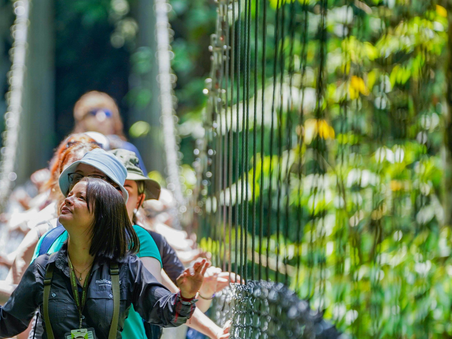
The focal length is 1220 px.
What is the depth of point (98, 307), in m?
4.261
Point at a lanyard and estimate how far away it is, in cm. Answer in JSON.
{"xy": [75, 292], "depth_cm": 428.5}
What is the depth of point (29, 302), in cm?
434.6
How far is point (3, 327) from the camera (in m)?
4.373
